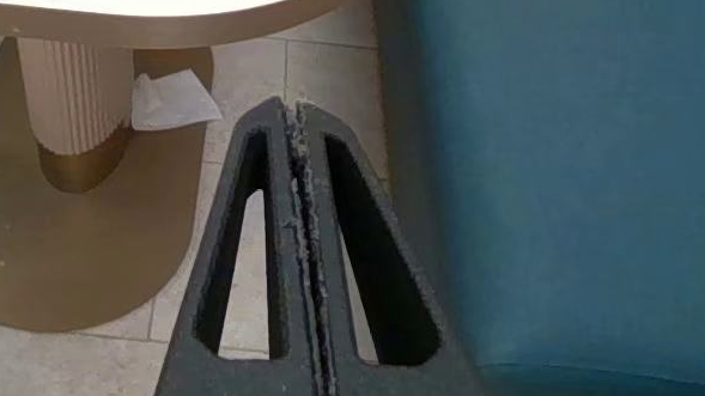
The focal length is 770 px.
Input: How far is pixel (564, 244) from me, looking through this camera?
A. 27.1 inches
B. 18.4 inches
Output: A. 27.1 inches
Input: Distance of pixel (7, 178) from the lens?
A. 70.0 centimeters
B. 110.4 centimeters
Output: B. 110.4 centimeters
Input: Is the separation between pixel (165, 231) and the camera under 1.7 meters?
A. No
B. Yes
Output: B. Yes
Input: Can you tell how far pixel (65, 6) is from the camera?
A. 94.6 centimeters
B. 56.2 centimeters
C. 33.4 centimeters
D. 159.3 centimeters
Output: C. 33.4 centimeters
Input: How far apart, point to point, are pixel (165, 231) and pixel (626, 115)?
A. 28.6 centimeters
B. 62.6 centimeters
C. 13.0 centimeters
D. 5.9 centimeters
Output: B. 62.6 centimeters
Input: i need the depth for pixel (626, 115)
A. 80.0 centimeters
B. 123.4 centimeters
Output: A. 80.0 centimeters
